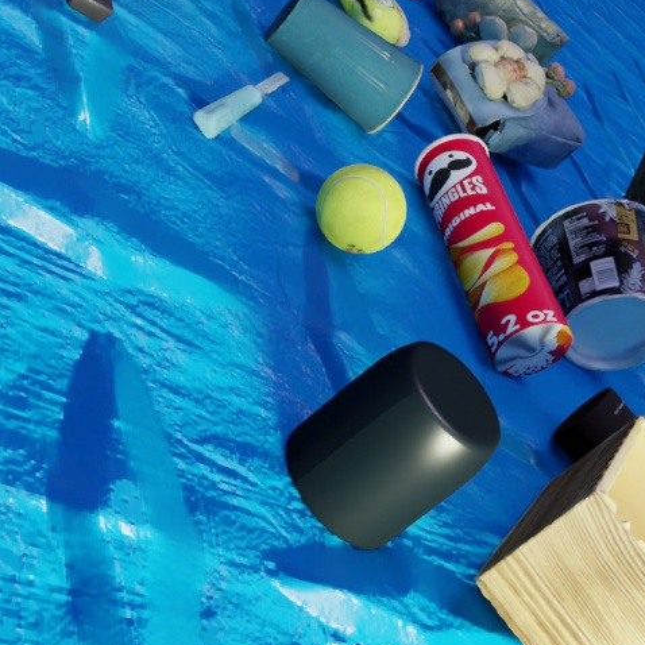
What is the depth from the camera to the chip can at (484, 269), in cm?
104.7
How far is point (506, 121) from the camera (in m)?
1.275
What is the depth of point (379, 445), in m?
0.673
